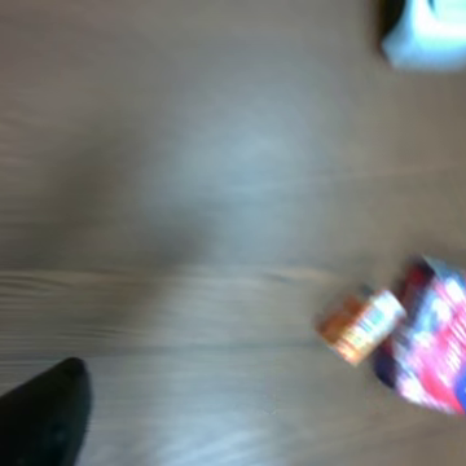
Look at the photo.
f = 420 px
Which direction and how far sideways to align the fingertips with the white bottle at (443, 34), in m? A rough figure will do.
Right by 0.14 m
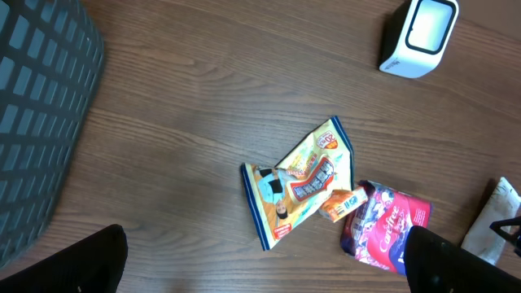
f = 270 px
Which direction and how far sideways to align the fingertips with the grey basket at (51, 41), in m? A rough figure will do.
Left by 0.22 m
